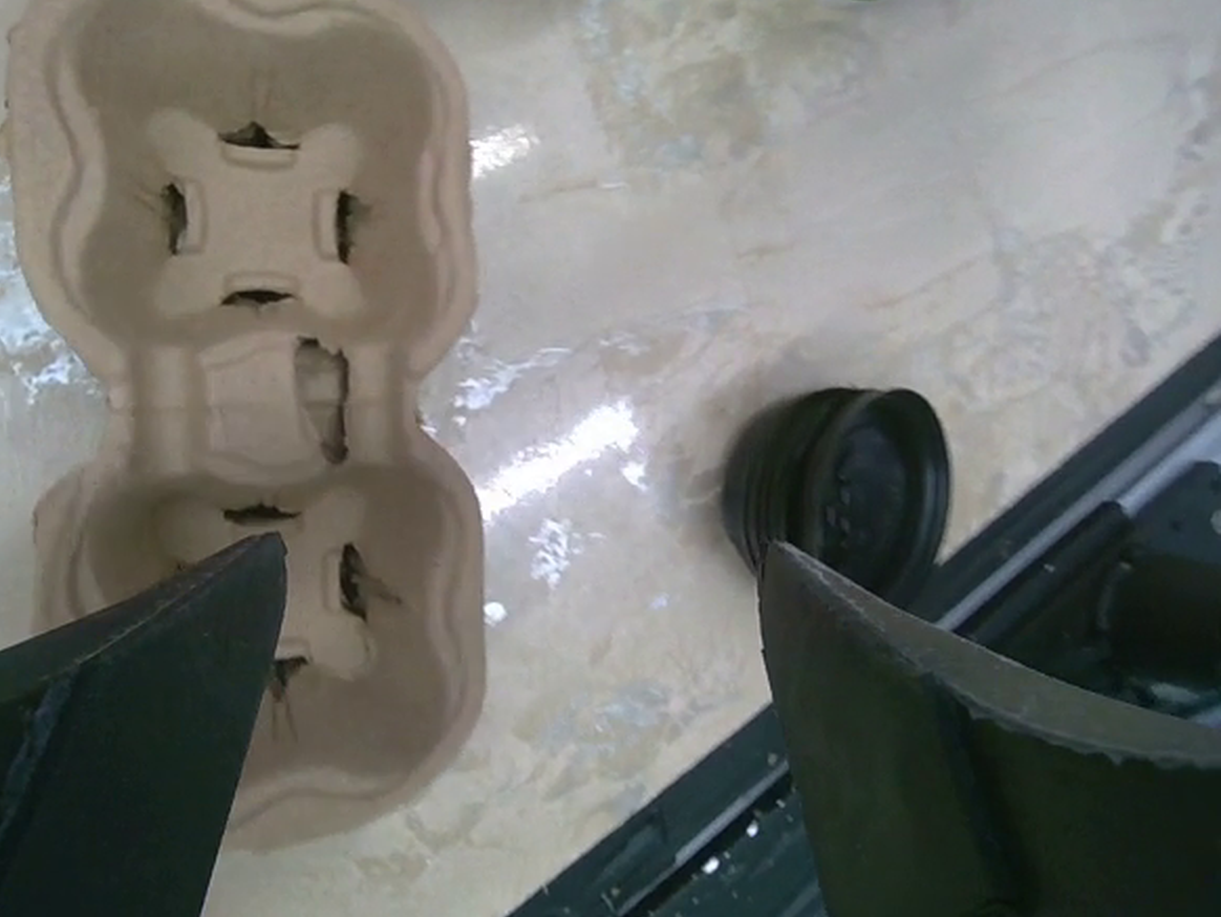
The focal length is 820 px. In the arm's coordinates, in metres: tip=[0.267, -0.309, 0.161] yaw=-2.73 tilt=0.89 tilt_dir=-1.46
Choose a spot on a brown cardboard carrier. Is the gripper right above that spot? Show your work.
Brown cardboard carrier: pixel (236, 418)
Where the gripper would land: (433, 514)
Offset right in the picture ≈ -0.048 m
Offset up in the picture ≈ 0.024 m
Picture right, in the arm's axes = (cos(yaw), sin(yaw)) = (cos(-2.73), sin(-2.73)) = (-0.916, -0.400)
Picture up, in the arm's axes = (-sin(yaw), cos(yaw)) = (0.400, -0.916)
Move = offset right · picture right + offset up · picture up = -0.048 · (-0.916, -0.400) + 0.024 · (0.400, -0.916) = (0.054, -0.003) m
Target = tip + move = (0.267, -0.309) + (0.054, -0.003) = (0.321, -0.312) m
Distance to move = √(0.054² + (-0.003)²) = 0.054 m
Lined up (within 0.02 m)? 0.054 ≥ 0.02, so no
